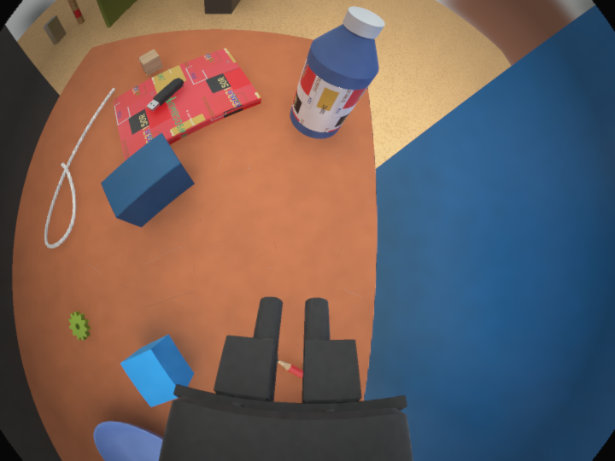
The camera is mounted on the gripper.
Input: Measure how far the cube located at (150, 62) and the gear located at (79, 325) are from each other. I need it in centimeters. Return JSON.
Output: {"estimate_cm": 33.7}
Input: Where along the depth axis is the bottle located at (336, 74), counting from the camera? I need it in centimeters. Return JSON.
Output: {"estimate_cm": 15.0}
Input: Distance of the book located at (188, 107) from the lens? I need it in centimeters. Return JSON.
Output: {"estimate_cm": 20.9}
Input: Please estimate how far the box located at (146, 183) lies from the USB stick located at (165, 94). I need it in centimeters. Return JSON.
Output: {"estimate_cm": 13.1}
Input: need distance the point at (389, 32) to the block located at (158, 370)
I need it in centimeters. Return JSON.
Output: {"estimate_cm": 233.1}
